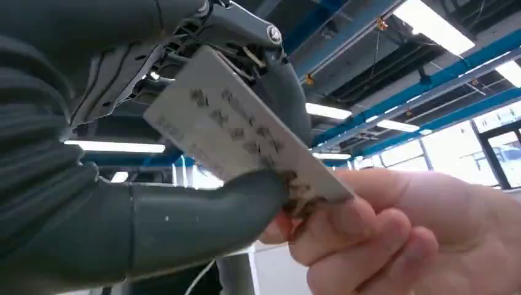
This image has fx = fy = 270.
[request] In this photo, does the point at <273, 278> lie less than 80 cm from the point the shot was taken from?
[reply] Yes.
